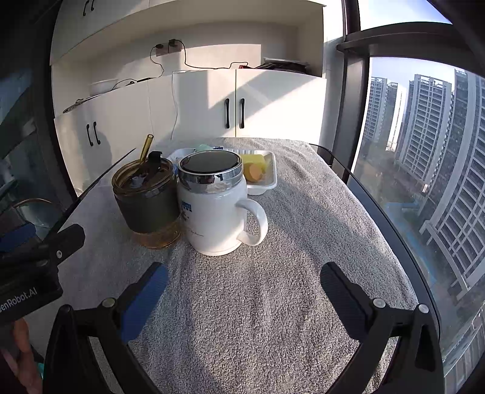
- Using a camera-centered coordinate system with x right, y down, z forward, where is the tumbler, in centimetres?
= [-10.8, -1.5, 19.3]
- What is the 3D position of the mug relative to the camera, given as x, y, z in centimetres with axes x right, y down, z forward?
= [-3.3, -0.1, 19.9]
